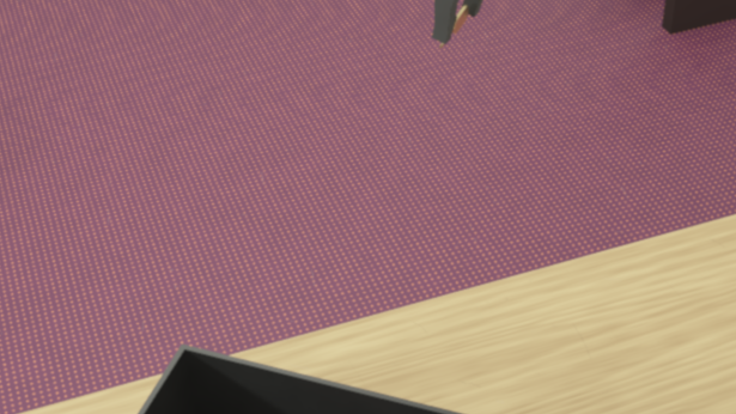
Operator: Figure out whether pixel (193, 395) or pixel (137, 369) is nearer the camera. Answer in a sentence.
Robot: Pixel (193, 395) is the nearer one.
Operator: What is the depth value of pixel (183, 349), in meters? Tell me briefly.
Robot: 1.22 metres, roughly.
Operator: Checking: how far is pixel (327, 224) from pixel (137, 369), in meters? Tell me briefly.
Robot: ~0.54 metres
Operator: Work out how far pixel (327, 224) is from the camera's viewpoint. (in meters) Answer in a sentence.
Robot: I'd say 2.68 metres.
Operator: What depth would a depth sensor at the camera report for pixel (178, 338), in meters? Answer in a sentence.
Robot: I'd say 2.43 metres.
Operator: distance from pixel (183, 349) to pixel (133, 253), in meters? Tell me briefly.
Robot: Just about 1.44 metres.
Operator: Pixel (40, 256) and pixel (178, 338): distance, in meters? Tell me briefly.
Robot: Approximately 0.41 metres.
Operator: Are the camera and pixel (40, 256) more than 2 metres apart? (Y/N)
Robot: Y.
